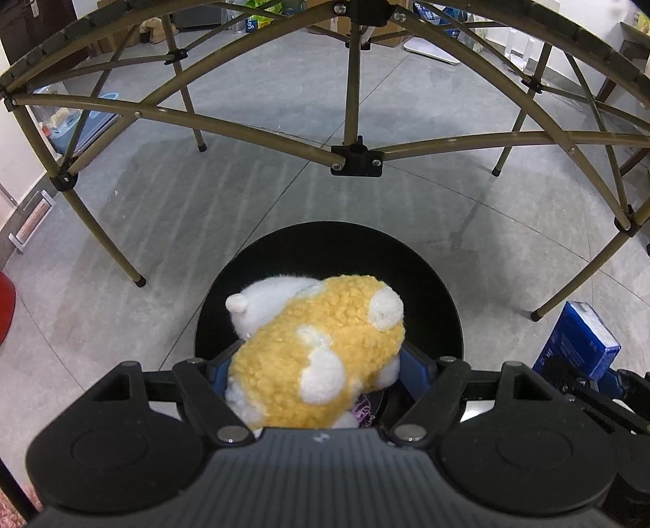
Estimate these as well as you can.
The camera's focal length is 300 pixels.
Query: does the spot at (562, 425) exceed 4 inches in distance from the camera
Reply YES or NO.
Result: NO
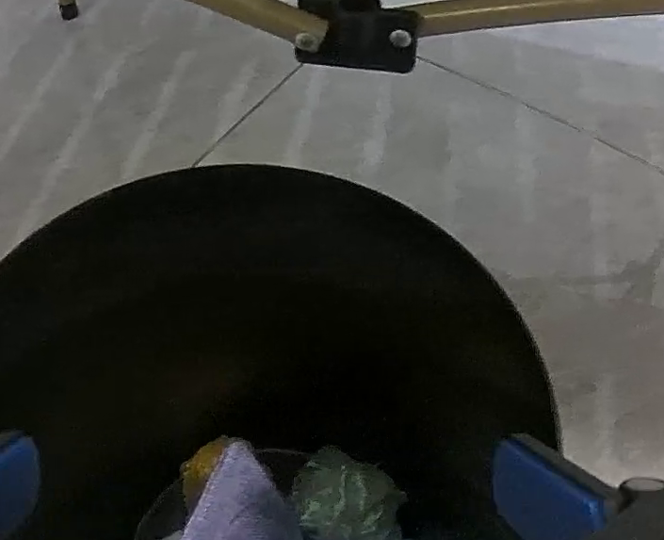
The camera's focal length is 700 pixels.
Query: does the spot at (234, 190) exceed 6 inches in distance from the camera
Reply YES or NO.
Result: YES
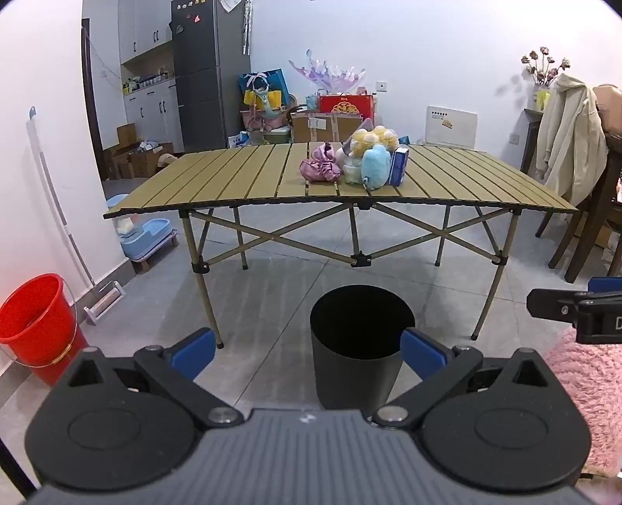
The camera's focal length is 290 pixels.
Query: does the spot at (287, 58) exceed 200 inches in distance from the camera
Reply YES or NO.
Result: NO
